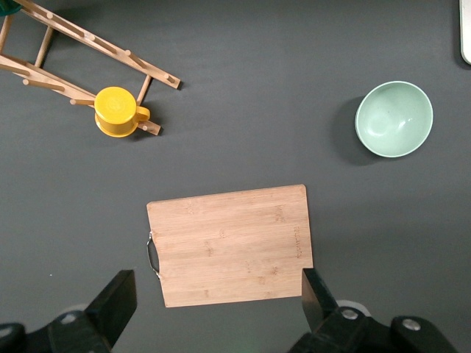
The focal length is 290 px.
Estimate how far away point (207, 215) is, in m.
0.590
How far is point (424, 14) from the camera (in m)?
0.526
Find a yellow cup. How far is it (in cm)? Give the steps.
Position in the image: (118, 114)
Edge pixels: (98, 93), (134, 129)
Size in pixels = √((134 − 98)² + (129 − 93)²) = 51 px
Real size ≈ 9.1 cm
Depth = focal length × real size ÷ size in pixels = 290 × 9.1 ÷ 51 = 51.7 cm
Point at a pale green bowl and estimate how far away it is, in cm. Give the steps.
Position in the image: (394, 115)
Edge pixels: (369, 93), (420, 145)
Size in pixels = √((420 − 369)² + (145 − 93)²) = 73 px
Real size ≈ 13.2 cm
Depth = focal length × real size ÷ size in pixels = 290 × 13.2 ÷ 73 = 52.4 cm
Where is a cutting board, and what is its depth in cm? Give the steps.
Position in the image: (231, 246)
Edge pixels: (158, 255), (309, 239)
Size in pixels = √((309 − 158)² + (255 − 239)²) = 152 px
Real size ≈ 32.2 cm
Depth = focal length × real size ÷ size in pixels = 290 × 32.2 ÷ 152 = 61.4 cm
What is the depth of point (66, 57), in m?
0.571
